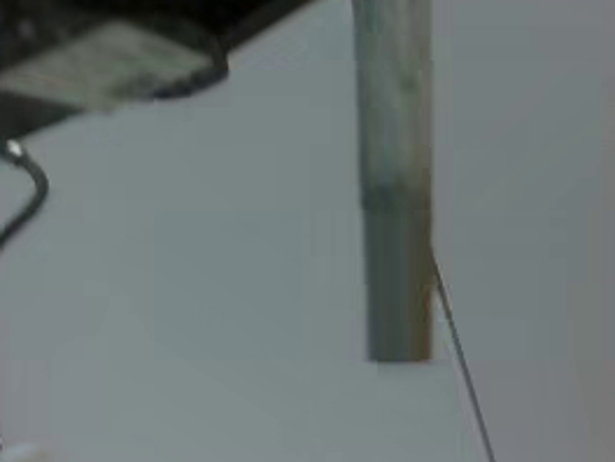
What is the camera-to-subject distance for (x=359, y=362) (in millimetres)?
692

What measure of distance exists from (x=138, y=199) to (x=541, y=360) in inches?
10.51

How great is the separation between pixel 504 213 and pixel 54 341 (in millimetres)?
359

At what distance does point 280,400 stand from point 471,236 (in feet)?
0.544

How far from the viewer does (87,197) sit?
813 mm

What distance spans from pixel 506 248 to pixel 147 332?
26.3 centimetres

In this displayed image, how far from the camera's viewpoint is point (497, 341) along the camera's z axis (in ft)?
2.069

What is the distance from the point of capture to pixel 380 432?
2.273 feet

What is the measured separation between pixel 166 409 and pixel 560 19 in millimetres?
352

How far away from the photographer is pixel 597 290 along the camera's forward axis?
58.8cm

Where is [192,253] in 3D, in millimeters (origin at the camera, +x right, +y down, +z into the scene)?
(-62, 12, 761)

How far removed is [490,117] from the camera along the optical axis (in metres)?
0.604

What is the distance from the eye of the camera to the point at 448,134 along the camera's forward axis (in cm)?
62.2

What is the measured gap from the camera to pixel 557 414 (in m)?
0.616

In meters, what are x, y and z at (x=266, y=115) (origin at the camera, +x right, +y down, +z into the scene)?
(-0.020, -0.057, 0.697)

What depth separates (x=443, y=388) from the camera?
0.659 m

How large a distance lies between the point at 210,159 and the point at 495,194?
0.180 meters

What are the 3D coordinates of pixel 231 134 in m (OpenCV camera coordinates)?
(-0.039, -0.049, 0.718)
